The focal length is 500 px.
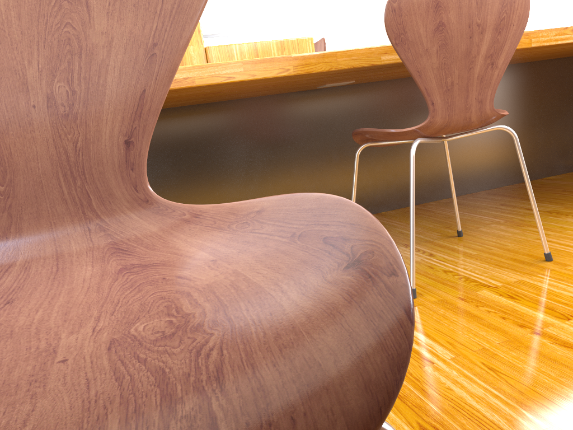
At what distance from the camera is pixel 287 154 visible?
2.01 meters

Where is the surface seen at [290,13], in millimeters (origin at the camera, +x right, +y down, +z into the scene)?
(57, -2721, 6711)

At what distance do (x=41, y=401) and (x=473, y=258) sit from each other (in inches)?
53.7

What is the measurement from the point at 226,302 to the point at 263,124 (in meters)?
1.77

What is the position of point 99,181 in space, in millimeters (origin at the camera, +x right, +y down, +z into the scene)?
(-148, -27, 393)

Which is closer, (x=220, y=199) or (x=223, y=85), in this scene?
(x=223, y=85)

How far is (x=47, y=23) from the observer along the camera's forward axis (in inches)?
15.3

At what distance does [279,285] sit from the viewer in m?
0.23

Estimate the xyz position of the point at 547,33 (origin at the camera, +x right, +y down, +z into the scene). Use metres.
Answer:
(0.76, -0.53, 1.44)

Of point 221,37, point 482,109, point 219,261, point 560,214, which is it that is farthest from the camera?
point 221,37

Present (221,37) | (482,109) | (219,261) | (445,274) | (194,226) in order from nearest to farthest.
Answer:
(219,261), (194,226), (482,109), (445,274), (221,37)

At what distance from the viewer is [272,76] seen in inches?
47.5

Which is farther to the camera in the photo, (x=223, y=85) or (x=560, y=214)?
(x=560, y=214)

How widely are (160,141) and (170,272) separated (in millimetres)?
1610

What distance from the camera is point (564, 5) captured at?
12.9 feet

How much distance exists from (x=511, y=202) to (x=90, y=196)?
6.37ft

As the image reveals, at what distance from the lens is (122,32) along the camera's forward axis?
40 centimetres

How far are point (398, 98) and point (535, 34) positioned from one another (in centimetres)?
74

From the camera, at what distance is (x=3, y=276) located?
35cm

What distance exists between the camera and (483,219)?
180 centimetres

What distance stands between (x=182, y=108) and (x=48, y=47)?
59.2 inches

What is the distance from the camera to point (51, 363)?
21 centimetres

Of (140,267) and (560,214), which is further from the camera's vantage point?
(560,214)
